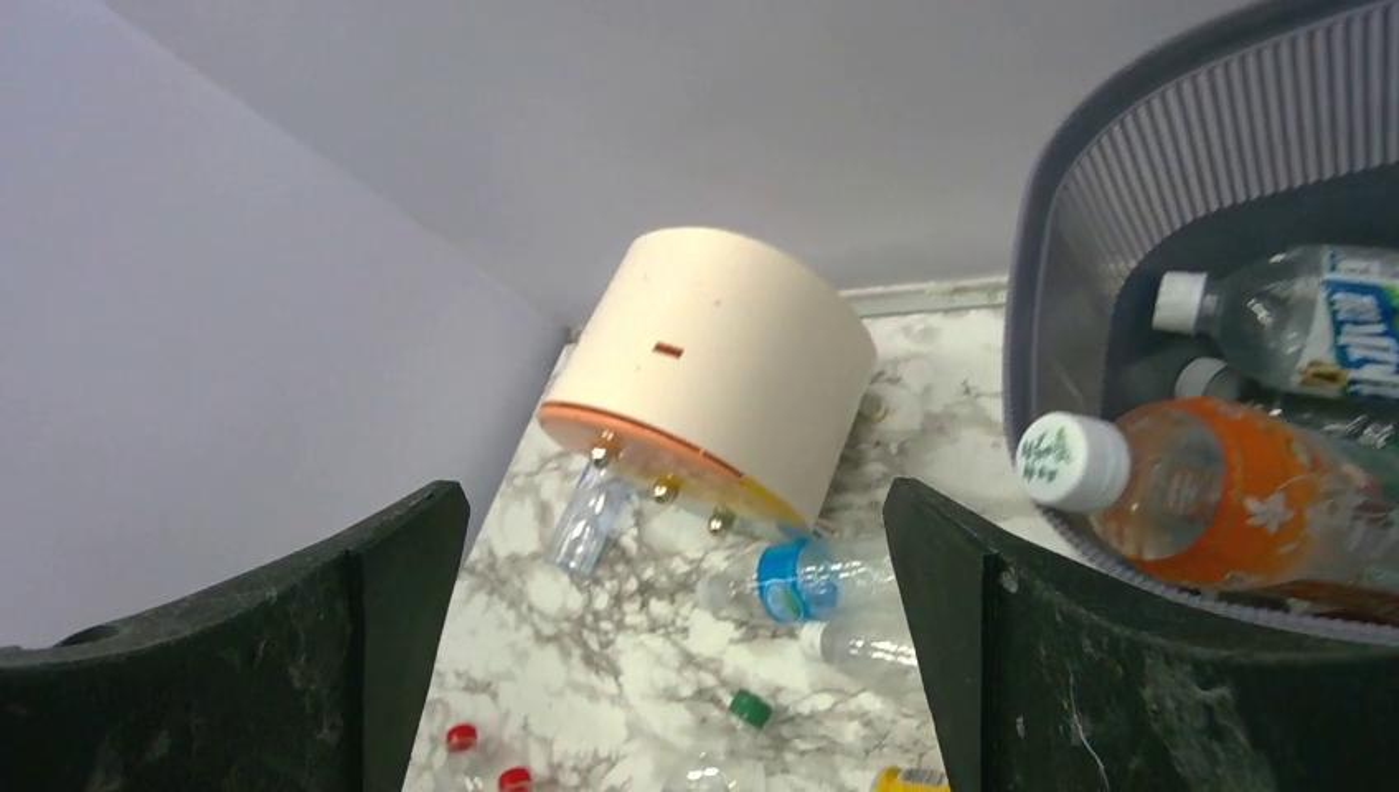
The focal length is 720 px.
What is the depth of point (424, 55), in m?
0.657
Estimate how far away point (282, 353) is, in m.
0.860
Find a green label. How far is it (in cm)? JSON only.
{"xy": [1046, 454], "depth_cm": 22.2}
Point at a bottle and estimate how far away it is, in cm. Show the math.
Position in the image: (1299, 314)
Opposite edges: (1274, 389), (1281, 255)
Apparent span = √((1281 - 1274)² + (389 - 255)²) = 134 px
Physical span ≈ 6.3 cm
Depth = focal length · physical span / apparent span = 720 · 6.3 / 134 = 33.9 cm
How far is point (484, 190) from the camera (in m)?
0.848
